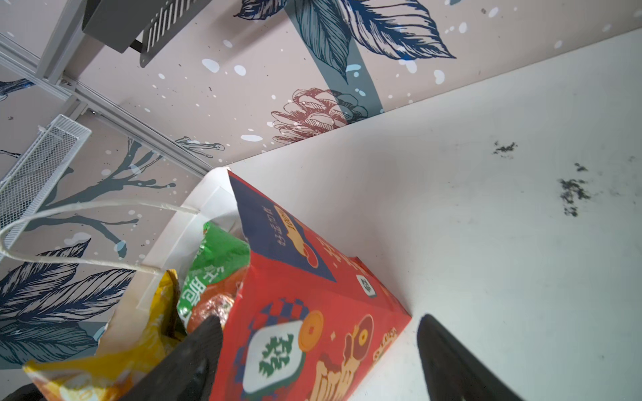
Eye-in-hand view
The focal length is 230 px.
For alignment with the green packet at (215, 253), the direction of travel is left.
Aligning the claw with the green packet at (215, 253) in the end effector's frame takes 91 mm left and 44 mm down.
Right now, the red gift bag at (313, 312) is 75 mm from the gripper tips.
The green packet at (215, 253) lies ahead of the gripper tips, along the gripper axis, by 96 mm.
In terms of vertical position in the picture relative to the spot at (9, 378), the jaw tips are further up.
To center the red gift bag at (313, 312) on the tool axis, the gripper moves 3 mm left and 57 mm down.
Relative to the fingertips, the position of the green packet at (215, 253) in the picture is higher.
